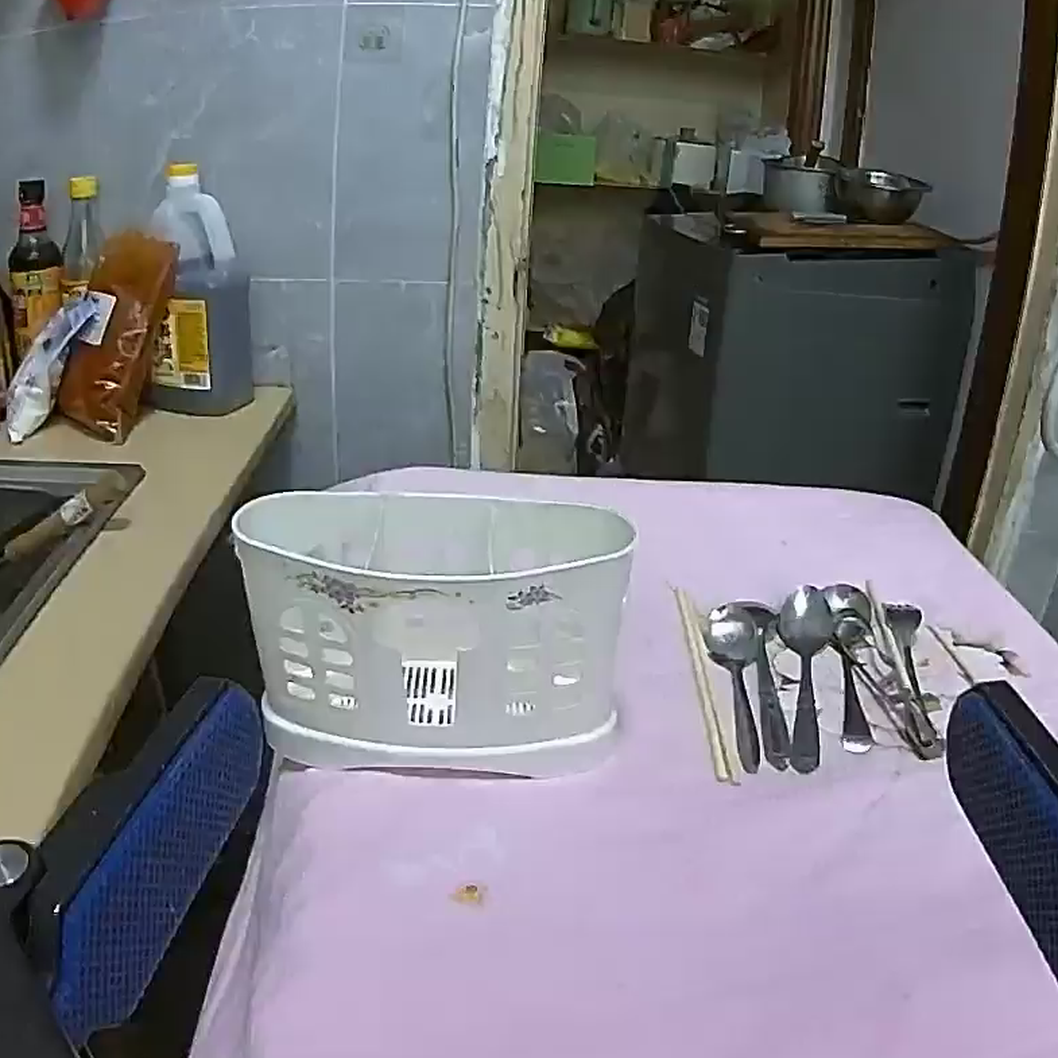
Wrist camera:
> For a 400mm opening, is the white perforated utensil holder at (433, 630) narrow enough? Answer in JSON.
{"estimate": true}
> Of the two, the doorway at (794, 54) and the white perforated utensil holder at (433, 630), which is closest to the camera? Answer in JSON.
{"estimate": "white perforated utensil holder"}
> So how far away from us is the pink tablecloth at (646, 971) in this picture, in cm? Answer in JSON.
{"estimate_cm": 29}
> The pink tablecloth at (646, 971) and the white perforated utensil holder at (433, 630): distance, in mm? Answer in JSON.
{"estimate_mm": 172}
